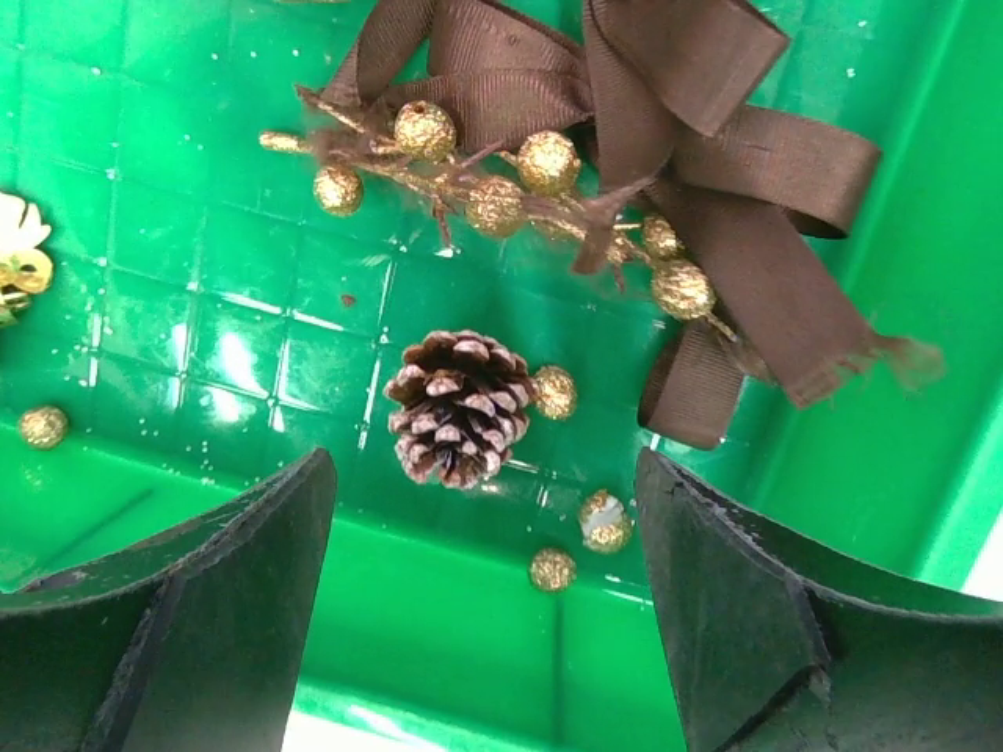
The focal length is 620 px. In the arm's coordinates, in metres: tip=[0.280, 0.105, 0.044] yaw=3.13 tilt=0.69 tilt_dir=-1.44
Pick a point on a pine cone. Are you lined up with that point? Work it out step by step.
Pine cone: at (461, 387)
Where the gripper would land, going straight down: (486, 464)
Gap right in the picture ≈ -0.005 m
Gap up in the picture ≈ 0.020 m
Picture right, in the arm's axes = (cos(yaw), sin(yaw)) = (cos(3.13), sin(3.13)) = (-1.000, 0.012)
Picture up, in the arm's axes = (-sin(yaw), cos(yaw)) = (-0.012, -1.000)
Move = gap right × picture right + gap up × picture up = -0.005 × (-1.000, 0.012) + 0.020 × (-0.012, -1.000) = (0.005, -0.020) m
Goal = tip + move = (0.280, 0.105) + (0.005, -0.020) = (0.285, 0.085) m
Length of the move = √(0.005² + (-0.020)²) = 0.021 m
Lined up (within 0.02 m)? 0.021 ≥ 0.02, so no
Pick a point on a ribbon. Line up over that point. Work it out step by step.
Ribbon: at (663, 77)
Where the gripper would land, going straight down: (486, 464)
Gap right in the picture ≈ 0.035 m
Gap up in the picture ≈ 0.082 m
Picture right, in the arm's axes = (cos(yaw), sin(yaw)) = (cos(3.13), sin(3.13)) = (-1.000, 0.012)
Picture up, in the arm's axes = (-sin(yaw), cos(yaw)) = (-0.012, -1.000)
Move = gap right × picture right + gap up × picture up = 0.035 × (-1.000, 0.012) + 0.082 × (-0.012, -1.000) = (-0.036, -0.082) m
Goal = tip + move = (0.280, 0.105) + (-0.036, -0.082) = (0.244, 0.023) m
Length of the move = √((-0.036)² + (-0.082)²) = 0.090 m
Lined up to begin with (within 0.02 m)? 0.090 ≥ 0.02, so no
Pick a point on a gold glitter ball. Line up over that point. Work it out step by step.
Gold glitter ball: at (423, 126)
Where the gripper would land, going straight down: (486, 464)
Gap right in the picture ≈ -0.013 m
Gap up in the picture ≈ 0.077 m
Picture right, in the arm's axes = (cos(yaw), sin(yaw)) = (cos(3.13), sin(3.13)) = (-1.000, 0.012)
Picture up, in the arm's axes = (-sin(yaw), cos(yaw)) = (-0.012, -1.000)
Move = gap right × picture right + gap up × picture up = -0.013 × (-1.000, 0.012) + 0.077 × (-0.012, -1.000) = (0.012, -0.077) m
Goal = tip + move = (0.280, 0.105) + (0.012, -0.077) = (0.292, 0.028) m
Length of the move = √(0.012² + (-0.077)²) = 0.078 m
Lined up to begin with (within 0.02 m)? 0.078 ≥ 0.02, so no
